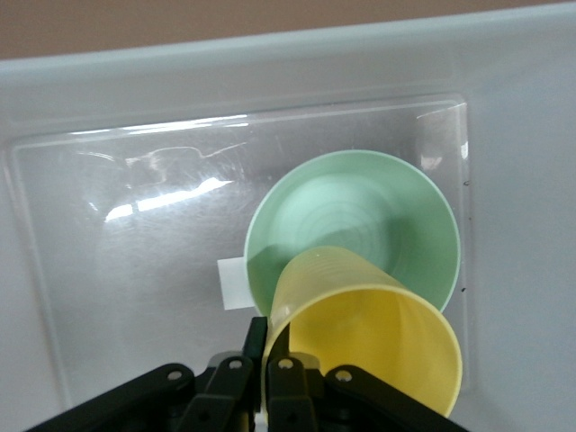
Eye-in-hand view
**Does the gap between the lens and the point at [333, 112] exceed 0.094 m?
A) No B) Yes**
B) Yes

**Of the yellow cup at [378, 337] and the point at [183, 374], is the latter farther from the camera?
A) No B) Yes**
A) No

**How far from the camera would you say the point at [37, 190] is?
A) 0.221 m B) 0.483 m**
A) 0.221 m

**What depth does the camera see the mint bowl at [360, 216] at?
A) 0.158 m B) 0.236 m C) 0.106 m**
B) 0.236 m

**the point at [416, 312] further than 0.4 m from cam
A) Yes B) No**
B) No

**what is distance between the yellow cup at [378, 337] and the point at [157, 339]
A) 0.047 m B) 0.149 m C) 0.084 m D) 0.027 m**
B) 0.149 m

